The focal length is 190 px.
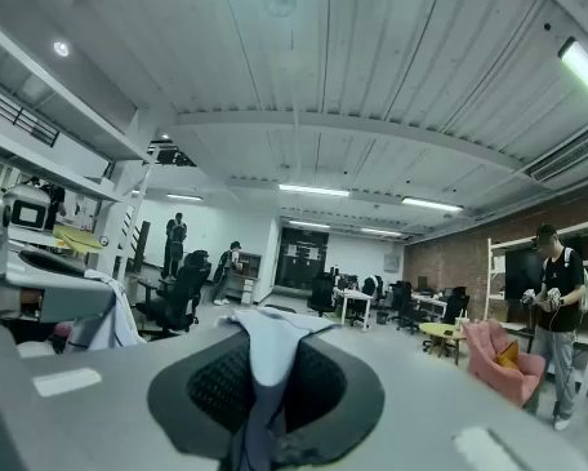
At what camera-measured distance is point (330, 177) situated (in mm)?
3398

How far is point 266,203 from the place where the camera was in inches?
182.39

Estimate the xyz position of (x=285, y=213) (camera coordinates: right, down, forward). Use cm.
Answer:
(-21.7, -57.9, 509.2)

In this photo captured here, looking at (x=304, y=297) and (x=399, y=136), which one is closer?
(x=399, y=136)

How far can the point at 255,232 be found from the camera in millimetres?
4572

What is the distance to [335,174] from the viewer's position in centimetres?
326.6

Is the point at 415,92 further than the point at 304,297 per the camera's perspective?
No

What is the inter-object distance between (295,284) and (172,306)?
3.91m

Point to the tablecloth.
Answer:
[272,347]

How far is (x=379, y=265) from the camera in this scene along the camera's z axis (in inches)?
205.57

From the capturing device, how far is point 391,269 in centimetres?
516.9

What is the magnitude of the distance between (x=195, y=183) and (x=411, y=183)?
4616 millimetres

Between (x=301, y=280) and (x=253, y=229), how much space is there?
1945mm

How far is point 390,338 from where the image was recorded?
3.33 metres

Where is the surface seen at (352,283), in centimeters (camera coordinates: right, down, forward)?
(145.8, 118.7, 472.6)

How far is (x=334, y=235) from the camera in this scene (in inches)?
209.82

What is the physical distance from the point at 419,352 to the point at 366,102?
3597mm

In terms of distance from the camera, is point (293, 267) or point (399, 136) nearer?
point (399, 136)
